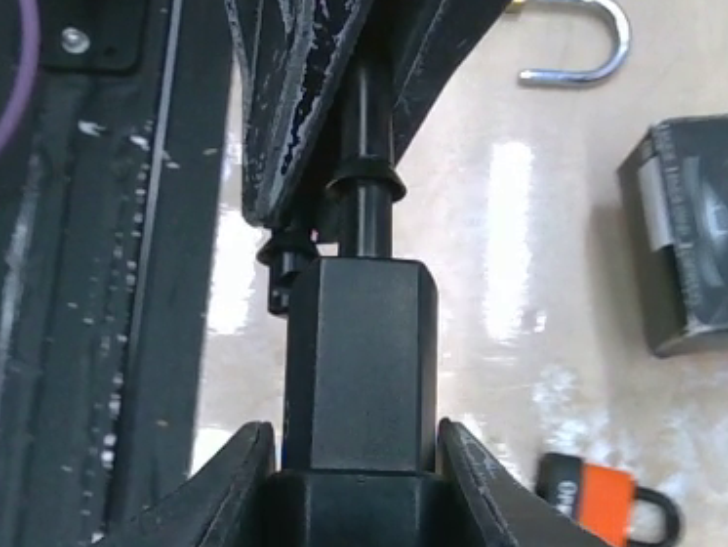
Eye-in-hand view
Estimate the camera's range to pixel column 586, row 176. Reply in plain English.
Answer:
Maybe 42.2 centimeters.
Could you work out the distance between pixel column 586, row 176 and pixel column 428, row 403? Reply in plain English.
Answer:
Just about 33.9 centimeters.
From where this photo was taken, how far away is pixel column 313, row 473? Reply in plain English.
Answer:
Its depth is about 10.3 centimeters.
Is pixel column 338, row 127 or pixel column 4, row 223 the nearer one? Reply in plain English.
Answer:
It's pixel column 338, row 127.
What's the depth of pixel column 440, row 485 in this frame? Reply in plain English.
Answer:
The camera is 10.7 centimeters from pixel column 440, row 485.
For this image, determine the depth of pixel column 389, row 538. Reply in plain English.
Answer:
That's 10.0 centimeters.
